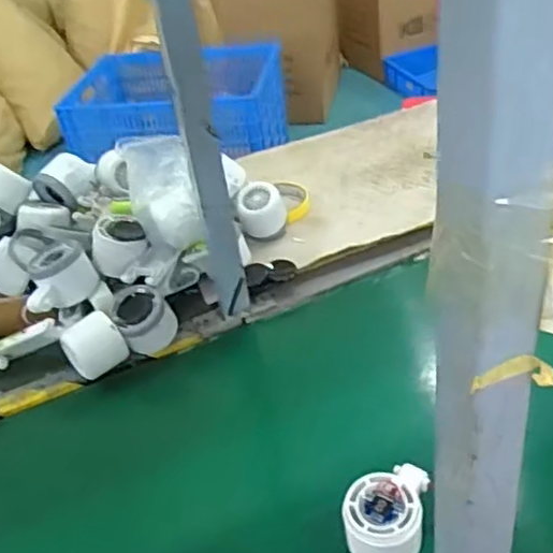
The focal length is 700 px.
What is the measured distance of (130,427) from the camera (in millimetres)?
741

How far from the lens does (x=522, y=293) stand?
0.835 ft

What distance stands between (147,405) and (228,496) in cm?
12.9

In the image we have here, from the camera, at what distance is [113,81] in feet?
7.649

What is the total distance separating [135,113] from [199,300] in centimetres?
146.3

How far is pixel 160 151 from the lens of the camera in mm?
781

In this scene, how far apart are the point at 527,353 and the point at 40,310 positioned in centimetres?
56.3

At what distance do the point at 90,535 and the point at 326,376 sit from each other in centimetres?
29.2

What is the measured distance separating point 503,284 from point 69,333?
1.834 ft

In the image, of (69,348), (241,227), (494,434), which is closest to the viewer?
(494,434)

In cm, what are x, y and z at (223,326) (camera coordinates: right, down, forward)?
(-5.7, 5.5, 78.0)

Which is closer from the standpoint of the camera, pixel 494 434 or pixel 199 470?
pixel 494 434

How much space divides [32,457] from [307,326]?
0.314 m

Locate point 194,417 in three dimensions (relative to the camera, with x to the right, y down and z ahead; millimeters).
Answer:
(-86, 150, 763)

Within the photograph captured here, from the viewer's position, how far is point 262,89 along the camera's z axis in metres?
2.173

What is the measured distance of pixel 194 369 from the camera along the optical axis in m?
0.770

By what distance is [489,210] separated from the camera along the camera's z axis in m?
0.223

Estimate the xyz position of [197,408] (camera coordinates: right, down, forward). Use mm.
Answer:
(-84, 141, 765)

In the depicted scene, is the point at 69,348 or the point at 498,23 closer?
the point at 498,23

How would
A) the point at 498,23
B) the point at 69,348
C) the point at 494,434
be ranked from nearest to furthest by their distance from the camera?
the point at 498,23 → the point at 494,434 → the point at 69,348

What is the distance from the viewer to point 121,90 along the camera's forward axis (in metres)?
2.363

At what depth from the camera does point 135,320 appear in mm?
714
